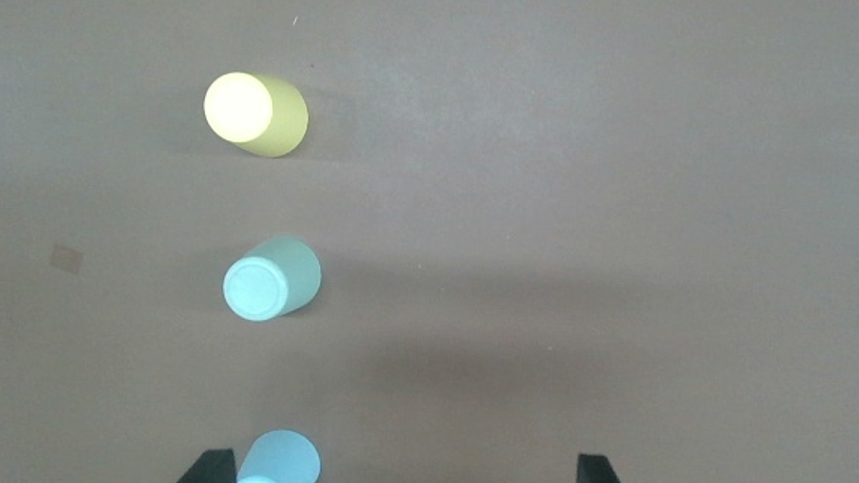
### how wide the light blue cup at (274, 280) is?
6.6 cm

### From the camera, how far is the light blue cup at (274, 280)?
48.7 cm

